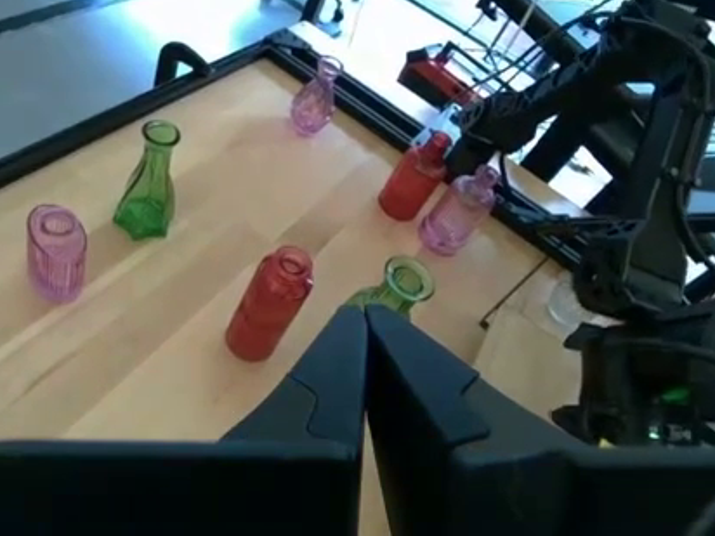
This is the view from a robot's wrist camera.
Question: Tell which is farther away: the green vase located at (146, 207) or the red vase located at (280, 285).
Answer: green vase

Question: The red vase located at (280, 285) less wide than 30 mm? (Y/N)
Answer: N.

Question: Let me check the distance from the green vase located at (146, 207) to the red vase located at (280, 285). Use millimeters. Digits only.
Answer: 193

